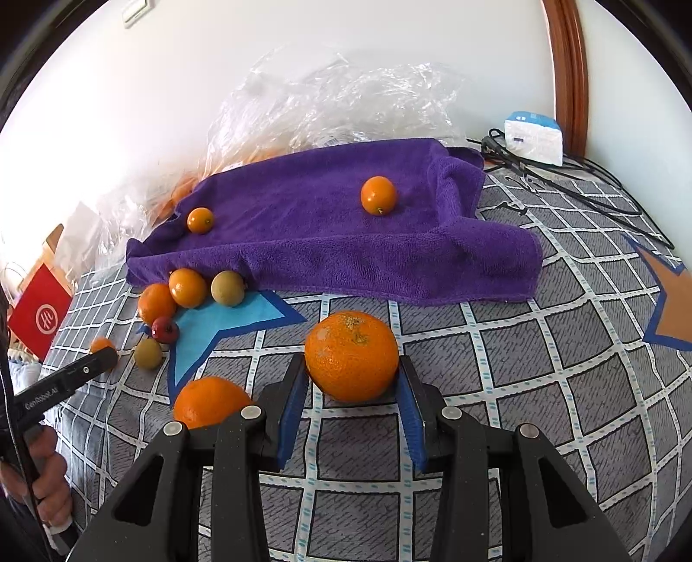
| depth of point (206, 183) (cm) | 33.2 |
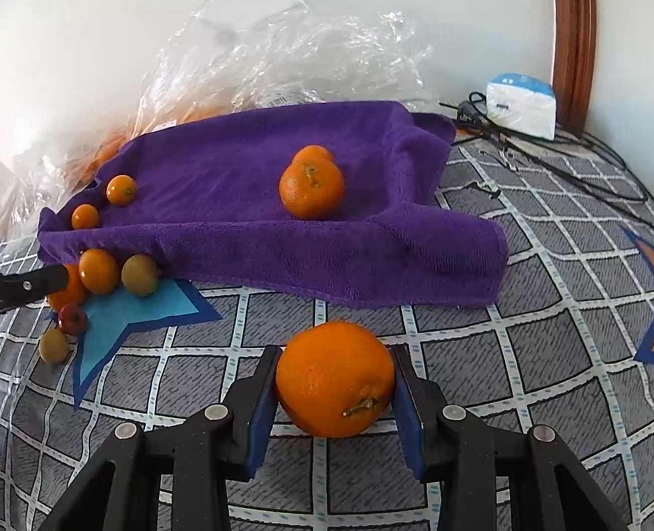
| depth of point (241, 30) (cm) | 32.8 |
